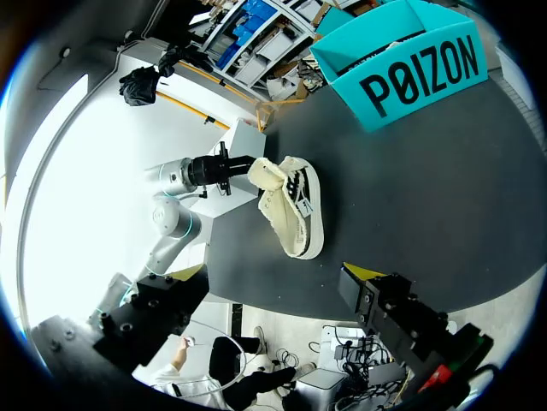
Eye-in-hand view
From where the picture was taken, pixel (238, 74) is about 184.0 centimetres away.
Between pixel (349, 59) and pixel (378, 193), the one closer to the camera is pixel (378, 193).
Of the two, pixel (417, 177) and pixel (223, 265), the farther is pixel (223, 265).
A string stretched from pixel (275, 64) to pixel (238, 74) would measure 61.3 centimetres.
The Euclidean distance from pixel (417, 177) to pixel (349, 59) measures 42.3 centimetres.
